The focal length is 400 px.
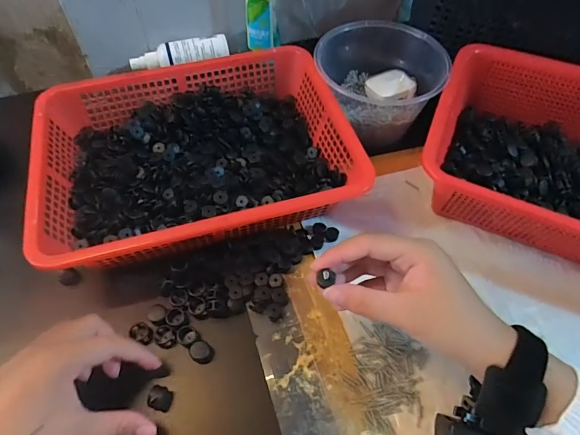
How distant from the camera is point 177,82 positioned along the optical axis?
0.446 m

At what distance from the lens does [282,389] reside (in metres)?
0.325

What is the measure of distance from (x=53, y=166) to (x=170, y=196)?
0.117 m

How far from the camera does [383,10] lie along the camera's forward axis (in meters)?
0.607

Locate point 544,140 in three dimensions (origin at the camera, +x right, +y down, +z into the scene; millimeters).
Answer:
(282, -86, 446)

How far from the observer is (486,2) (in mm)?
438

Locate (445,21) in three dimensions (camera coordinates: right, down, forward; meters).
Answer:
(0.180, -0.229, 0.466)

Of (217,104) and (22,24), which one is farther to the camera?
(22,24)

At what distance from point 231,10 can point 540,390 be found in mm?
538

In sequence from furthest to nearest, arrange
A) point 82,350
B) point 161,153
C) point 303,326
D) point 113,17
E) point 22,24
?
1. point 22,24
2. point 113,17
3. point 161,153
4. point 303,326
5. point 82,350

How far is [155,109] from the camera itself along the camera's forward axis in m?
0.445

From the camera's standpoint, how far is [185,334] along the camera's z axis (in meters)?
0.344

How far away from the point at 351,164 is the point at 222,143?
15.1 centimetres

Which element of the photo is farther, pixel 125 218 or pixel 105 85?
pixel 105 85

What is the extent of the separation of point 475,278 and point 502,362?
12.9cm

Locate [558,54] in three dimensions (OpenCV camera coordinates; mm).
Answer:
(308, -187, 462)

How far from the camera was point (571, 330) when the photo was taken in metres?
0.359

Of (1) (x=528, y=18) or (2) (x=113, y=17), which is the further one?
(2) (x=113, y=17)

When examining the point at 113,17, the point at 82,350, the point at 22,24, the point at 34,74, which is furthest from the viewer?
the point at 34,74

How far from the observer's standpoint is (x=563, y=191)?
0.408m

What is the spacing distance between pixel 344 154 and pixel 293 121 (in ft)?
0.304

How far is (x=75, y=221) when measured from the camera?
37.2 cm

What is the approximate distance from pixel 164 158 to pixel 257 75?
0.149 m
